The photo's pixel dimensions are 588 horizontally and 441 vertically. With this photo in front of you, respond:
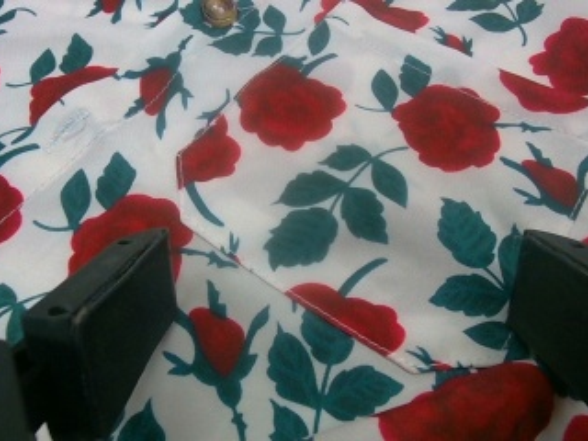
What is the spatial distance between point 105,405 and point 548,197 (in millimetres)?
115

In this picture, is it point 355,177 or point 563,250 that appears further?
point 355,177

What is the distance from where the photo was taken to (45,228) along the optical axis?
4.34 inches

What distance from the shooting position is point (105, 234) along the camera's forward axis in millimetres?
110

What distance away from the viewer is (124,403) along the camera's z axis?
2.71 inches

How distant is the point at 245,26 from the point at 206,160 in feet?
0.181

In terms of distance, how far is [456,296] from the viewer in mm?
99

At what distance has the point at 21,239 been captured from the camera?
0.109 metres

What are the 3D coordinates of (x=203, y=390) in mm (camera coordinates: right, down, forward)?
(-21, 39, 93)

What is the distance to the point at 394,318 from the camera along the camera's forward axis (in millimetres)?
98

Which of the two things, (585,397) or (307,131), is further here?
(307,131)

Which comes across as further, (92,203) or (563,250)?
(92,203)

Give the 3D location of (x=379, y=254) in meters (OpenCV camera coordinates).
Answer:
(0.023, 0.009, 0.105)

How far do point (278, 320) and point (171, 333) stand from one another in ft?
0.086

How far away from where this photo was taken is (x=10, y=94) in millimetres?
131

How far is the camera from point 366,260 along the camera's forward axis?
0.342 feet

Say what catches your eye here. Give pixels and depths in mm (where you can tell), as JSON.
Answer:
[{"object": "chest pocket", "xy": [394, 184], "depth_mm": 113}, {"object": "brass snap button", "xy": [219, 11]}]

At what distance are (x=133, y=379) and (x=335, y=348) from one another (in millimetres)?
46
